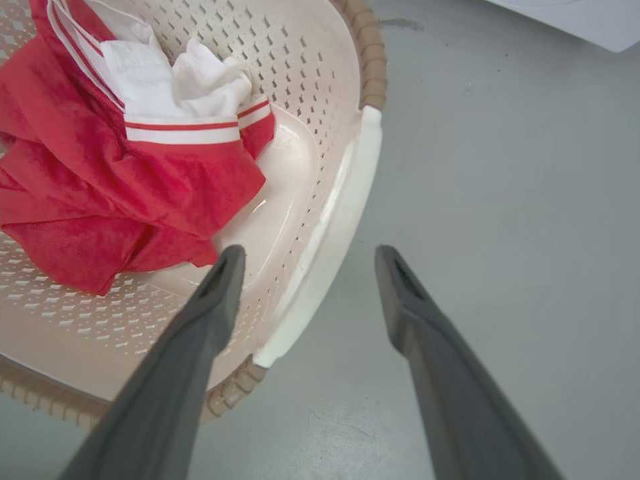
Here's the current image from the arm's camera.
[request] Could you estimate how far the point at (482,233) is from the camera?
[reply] about 314 mm
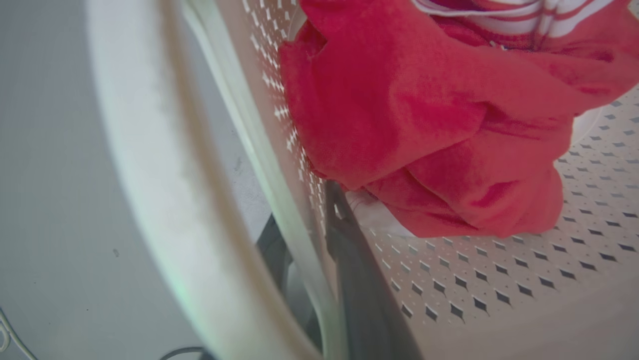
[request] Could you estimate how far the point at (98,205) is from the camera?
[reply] about 419 mm
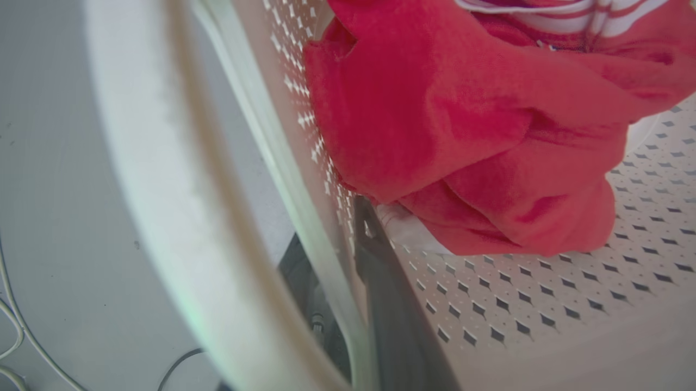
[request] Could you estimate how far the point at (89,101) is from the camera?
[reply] about 389 mm
